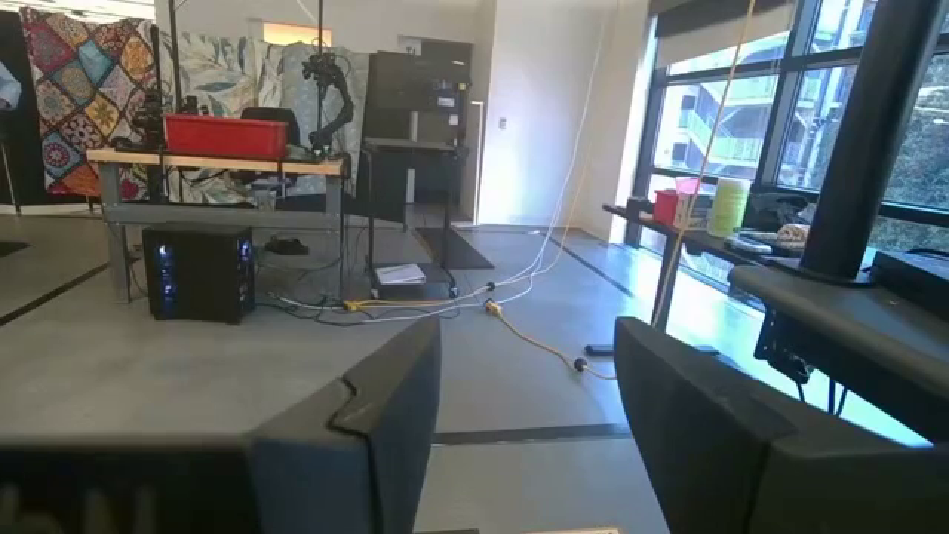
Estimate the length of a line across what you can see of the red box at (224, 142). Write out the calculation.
Actual span ≈ 20.1 cm
Edges: (224, 157), (226, 118)
Apparent span = √((226 − 224)² + (157 − 118)²) = 39 px
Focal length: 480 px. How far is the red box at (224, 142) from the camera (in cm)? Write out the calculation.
Depth = focal length × actual span / apparent span = 480 × 20.1 / 39 = 247.4 cm
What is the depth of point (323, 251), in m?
2.914
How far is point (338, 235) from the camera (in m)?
2.855
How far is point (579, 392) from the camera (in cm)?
222.4
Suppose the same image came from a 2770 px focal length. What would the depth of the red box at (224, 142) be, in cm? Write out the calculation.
Depth = focal length × actual span / apparent span = 2770 × 20.1 / 39 = 1427.6 cm
